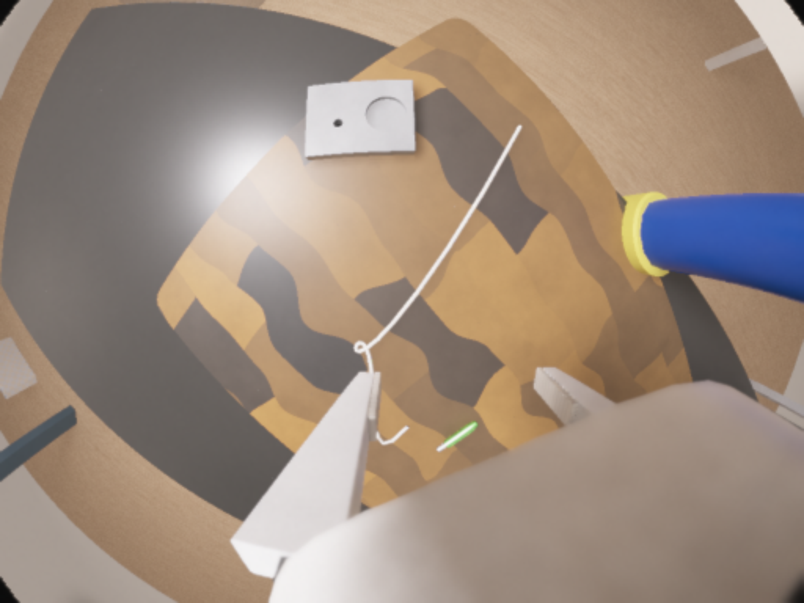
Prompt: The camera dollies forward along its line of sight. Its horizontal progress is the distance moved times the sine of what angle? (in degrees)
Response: 11°

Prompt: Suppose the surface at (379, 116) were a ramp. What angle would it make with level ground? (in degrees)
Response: 1°

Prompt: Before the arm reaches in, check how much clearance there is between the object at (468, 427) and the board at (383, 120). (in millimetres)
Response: 249 mm

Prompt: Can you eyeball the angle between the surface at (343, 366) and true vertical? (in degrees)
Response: 90°

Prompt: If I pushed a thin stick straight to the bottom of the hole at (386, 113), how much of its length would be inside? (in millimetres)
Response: 5 mm

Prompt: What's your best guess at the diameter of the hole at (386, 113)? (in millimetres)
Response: 34 mm

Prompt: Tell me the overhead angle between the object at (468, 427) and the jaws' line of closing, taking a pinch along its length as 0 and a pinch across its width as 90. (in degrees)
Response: 41°

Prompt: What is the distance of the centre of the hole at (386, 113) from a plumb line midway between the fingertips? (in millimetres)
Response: 162 mm

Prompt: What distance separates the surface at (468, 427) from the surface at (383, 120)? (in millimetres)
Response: 287 mm

